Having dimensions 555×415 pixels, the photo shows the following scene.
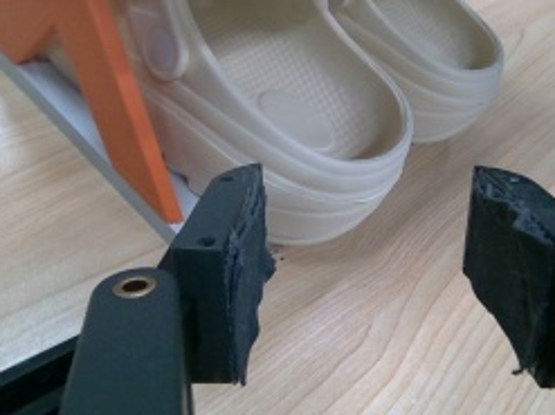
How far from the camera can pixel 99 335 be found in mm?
65

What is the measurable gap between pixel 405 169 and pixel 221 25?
0.421 ft

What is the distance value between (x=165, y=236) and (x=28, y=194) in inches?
2.29

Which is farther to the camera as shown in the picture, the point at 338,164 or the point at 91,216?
the point at 91,216

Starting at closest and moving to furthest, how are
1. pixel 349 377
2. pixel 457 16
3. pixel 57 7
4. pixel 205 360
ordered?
pixel 205 360
pixel 57 7
pixel 349 377
pixel 457 16

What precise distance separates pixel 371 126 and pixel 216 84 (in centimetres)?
7.2

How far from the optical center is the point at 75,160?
8.85 inches

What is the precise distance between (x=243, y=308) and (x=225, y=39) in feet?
0.590

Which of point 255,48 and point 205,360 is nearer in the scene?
point 205,360

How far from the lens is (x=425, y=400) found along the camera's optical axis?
202 mm

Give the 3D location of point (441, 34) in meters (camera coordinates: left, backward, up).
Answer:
(-0.100, -0.286, 0.105)

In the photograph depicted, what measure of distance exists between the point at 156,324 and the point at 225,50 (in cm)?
18.9

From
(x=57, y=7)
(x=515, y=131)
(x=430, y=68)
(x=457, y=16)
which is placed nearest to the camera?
(x=57, y=7)

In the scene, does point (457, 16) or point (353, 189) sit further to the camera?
point (457, 16)

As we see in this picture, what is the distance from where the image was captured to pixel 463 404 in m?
0.206

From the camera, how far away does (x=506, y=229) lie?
0.084 m

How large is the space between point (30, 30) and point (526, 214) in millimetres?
198

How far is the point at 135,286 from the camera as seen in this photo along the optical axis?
2.99 inches

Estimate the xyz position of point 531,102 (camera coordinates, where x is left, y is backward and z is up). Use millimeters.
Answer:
(-198, -361, 82)

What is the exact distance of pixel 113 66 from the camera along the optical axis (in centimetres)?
17.1

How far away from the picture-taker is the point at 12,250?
0.640 feet

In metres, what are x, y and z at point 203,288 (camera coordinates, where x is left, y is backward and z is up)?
(0.011, -0.078, -0.013)

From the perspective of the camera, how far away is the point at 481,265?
0.311 feet
